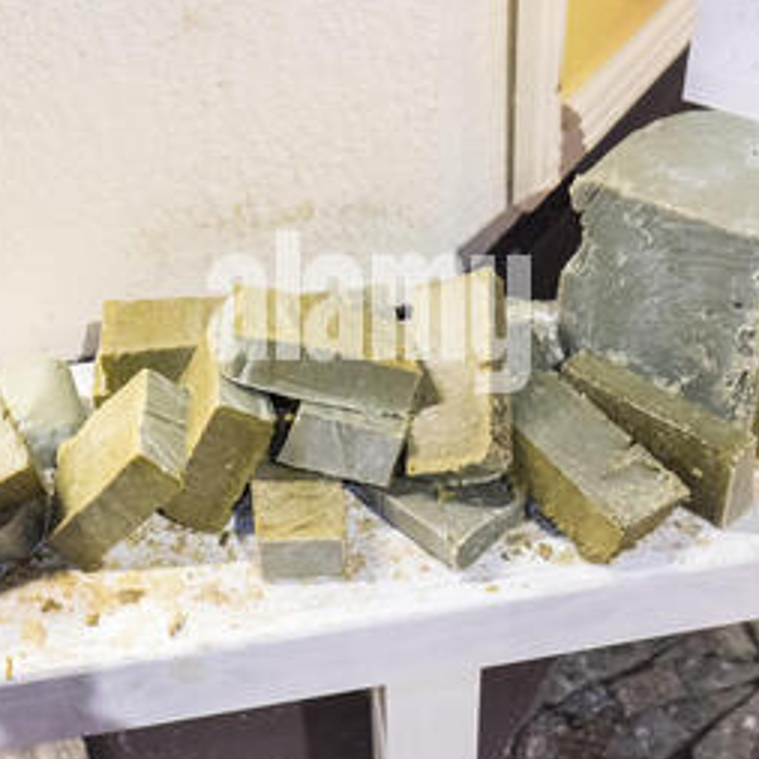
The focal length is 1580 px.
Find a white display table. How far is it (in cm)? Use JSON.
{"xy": [427, 613], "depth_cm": 99.4}
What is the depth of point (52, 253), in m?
1.10
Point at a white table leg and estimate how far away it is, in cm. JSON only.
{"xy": [427, 721], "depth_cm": 116.7}
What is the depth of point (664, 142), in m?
1.06
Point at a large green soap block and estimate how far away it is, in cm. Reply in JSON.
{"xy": [718, 262], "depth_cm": 98.7}
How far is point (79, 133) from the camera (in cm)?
105.4
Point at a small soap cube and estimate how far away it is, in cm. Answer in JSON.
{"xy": [121, 469], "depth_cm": 98.0}
